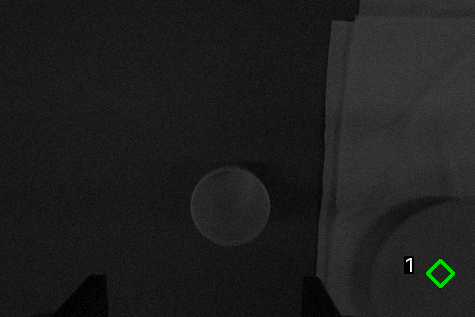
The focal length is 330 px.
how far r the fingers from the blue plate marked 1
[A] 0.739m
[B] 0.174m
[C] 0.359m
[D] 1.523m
[C] 0.359m
